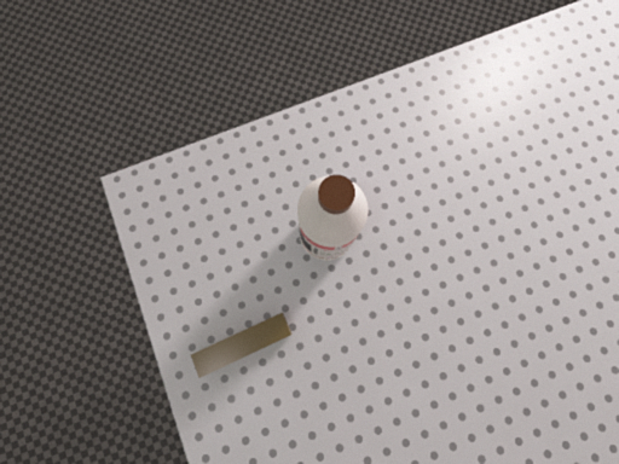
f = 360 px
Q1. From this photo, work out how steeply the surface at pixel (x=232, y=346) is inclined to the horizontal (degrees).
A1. 0

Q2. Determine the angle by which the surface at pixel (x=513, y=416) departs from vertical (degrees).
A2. 90

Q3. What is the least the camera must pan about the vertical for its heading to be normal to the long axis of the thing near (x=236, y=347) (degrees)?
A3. 24

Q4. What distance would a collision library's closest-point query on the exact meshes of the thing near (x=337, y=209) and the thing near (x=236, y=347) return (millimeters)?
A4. 76

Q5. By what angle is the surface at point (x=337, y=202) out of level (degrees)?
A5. 1

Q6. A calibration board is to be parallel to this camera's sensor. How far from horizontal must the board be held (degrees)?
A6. 12

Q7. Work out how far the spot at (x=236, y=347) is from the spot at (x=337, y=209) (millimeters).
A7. 213

